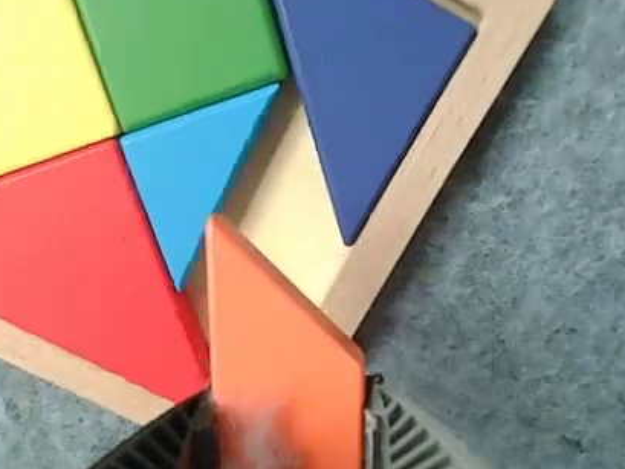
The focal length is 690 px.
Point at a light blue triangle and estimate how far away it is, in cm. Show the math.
Position in the image: (190, 174)
Edges: (125, 135), (228, 185)
Apparent size = sqrt((228 - 125)^2 + (185 - 135)^2) = 114 px
True size ≈ 2.3 cm
Depth = focal length * true size / apparent size = 690 * 2.3 / 114 = 13.9 cm
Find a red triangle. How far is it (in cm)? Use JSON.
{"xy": [43, 272], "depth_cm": 15.1}
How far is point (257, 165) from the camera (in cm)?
14.6
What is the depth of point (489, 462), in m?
0.167
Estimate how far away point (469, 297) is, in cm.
15.3
